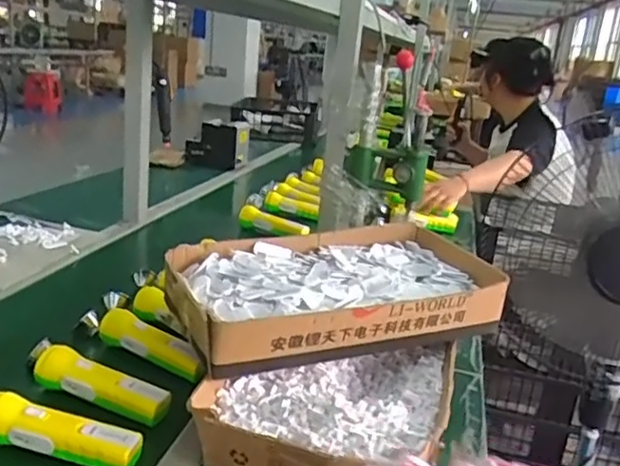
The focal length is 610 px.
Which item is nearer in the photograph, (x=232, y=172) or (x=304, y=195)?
(x=304, y=195)

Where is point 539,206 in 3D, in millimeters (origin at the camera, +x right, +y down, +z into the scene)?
(662, -75, 1754)

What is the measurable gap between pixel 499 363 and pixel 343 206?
2.344 ft

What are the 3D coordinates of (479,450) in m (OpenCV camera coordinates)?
(0.202, 0.258, 0.723)

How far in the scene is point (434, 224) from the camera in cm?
157.0

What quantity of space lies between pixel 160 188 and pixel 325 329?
1543mm

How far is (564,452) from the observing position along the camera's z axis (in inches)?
64.99

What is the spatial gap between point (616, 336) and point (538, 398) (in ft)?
0.844

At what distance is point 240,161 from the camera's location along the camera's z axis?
215.8 centimetres

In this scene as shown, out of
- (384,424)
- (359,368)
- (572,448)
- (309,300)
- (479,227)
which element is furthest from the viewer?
(572,448)

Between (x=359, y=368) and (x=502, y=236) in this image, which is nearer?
(x=359, y=368)

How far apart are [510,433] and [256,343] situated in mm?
1242

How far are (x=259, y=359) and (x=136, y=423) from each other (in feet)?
0.549

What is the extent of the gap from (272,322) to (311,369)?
11.9 cm

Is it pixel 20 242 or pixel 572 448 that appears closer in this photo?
pixel 20 242

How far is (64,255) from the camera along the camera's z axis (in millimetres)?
1171

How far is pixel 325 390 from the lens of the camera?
0.749 meters

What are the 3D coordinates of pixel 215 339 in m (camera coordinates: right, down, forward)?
(-0.102, 0.113, 0.651)

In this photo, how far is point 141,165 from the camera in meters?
1.346

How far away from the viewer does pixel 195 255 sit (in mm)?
842

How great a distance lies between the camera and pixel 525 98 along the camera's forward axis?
6.016 feet

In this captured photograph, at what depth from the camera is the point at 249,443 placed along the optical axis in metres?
0.591

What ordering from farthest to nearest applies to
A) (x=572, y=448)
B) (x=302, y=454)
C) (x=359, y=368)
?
1. (x=572, y=448)
2. (x=359, y=368)
3. (x=302, y=454)
